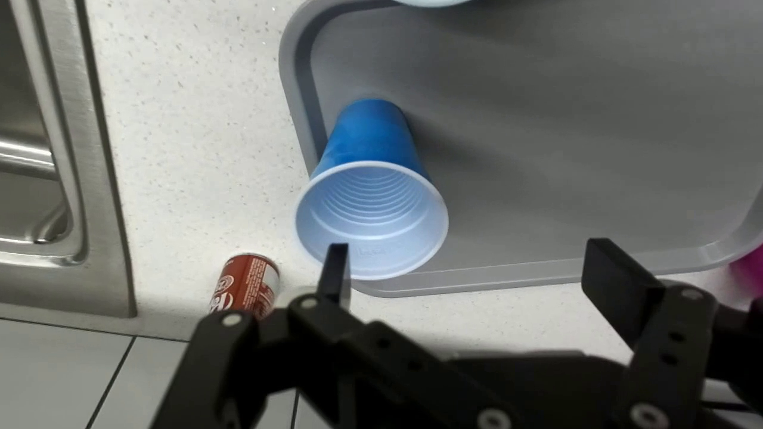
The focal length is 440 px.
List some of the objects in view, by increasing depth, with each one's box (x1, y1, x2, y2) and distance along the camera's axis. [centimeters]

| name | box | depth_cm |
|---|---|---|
| blue plastic cup | [295, 99, 448, 280] | 32.5 |
| gray tray | [280, 0, 763, 297] | 34.8 |
| brown soda can | [209, 254, 280, 320] | 40.8 |
| stainless steel sink | [0, 0, 135, 317] | 43.7 |

